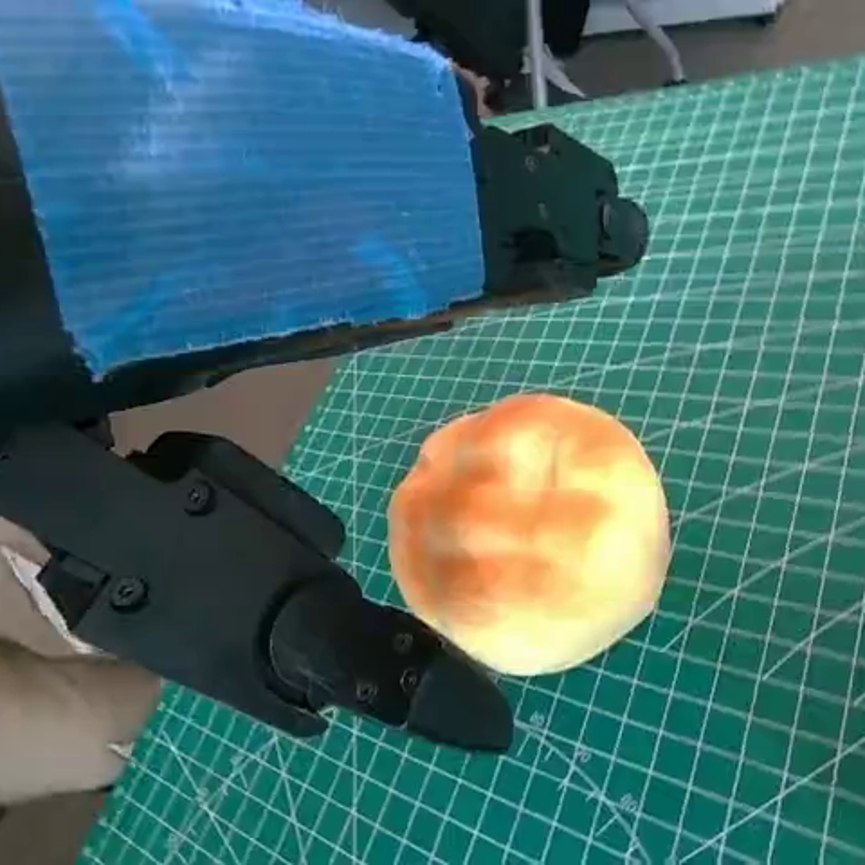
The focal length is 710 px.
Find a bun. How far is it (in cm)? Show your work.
Location: (527, 532)
Opposite edges: (405, 598), (656, 472)
Span in pixels = √((656 - 405)² + (598 - 472)²) = 281 px
Real span ≈ 7.2 cm
Distance = focal length × real span / span in pixels = 710 × 7.2 / 281 = 18.2 cm
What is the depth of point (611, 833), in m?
0.17
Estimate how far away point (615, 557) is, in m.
0.16
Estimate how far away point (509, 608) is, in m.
0.17
